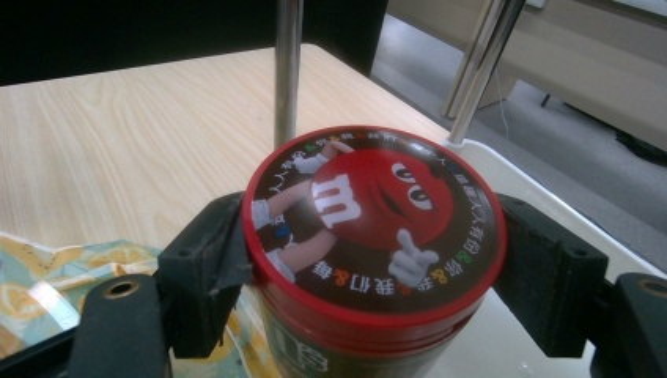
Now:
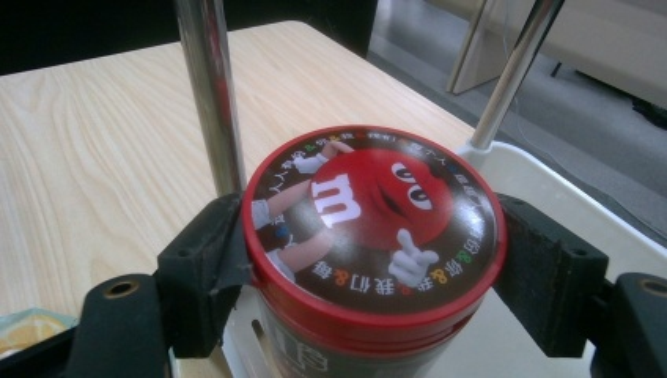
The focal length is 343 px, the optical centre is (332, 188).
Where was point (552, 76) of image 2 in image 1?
[542, 106]
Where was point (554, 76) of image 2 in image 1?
[543, 106]
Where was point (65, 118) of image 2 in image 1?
[123, 112]
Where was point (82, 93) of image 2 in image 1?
[135, 93]
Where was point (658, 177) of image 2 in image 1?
[637, 203]
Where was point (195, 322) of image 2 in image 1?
on the gripper
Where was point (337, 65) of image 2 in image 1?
[345, 82]
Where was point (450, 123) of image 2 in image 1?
[438, 132]
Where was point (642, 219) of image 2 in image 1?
[622, 241]
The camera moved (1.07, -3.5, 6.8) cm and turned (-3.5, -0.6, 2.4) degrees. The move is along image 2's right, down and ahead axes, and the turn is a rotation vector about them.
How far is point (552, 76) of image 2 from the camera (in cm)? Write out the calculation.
Same point in image 1: (542, 106)
Lens distortion: small
Without the rotation = (542, 106) rotated by (3.5, 0.6, -2.4) degrees = (547, 74)
Shift in x = 547 − 552 = -5 px, too small to triangulate
Estimated depth ≈ 180.1 cm
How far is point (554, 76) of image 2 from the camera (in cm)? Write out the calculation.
Same point in image 1: (543, 106)
Lens distortion: small
Without the rotation = (543, 106) rotated by (3.5, 0.6, -2.4) degrees = (548, 74)
Shift in x = 548 − 554 = -6 px, too small to triangulate
Estimated depth ≈ 180.2 cm
